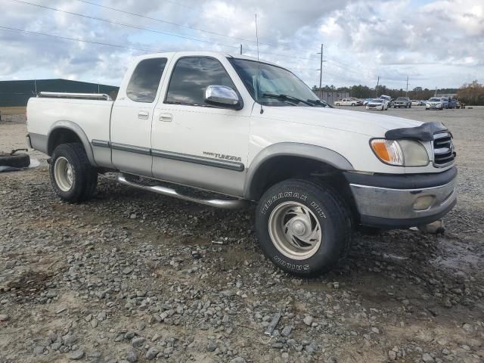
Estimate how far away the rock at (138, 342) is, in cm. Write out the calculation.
Opposite edges: (131, 342), (145, 340)
True size ≈ 9.4 cm
Size in the image = √((145 − 131)² + (342 − 340)²) = 14 px
Focal length ≈ 410 px
Distance = focal length × true size ÷ size in the image = 410 × 9.4 ÷ 14 = 275.3 cm
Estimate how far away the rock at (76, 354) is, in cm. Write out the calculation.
Opposite edges: (68, 358), (84, 353)
True size ≈ 10.5 cm
Size in the image = √((84 − 68)² + (358 − 353)²) = 17 px
Distance = focal length × true size ÷ size in the image = 410 × 10.5 ÷ 17 = 253.2 cm
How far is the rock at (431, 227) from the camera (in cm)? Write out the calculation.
Opposite edges: (418, 229), (443, 222)
True size ≈ 28.6 cm
Size in the image = √((443 − 418)² + (229 − 222)²) = 26 px
Distance = focal length × true size ÷ size in the image = 410 × 28.6 ÷ 26 = 451.0 cm
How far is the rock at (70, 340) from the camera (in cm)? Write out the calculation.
Opposite edges: (63, 339), (77, 339)
True size ≈ 9.3 cm
Size in the image = 77 − 63 = 14 px
Distance = focal length × true size ÷ size in the image = 410 × 9.3 ÷ 14 = 272.4 cm
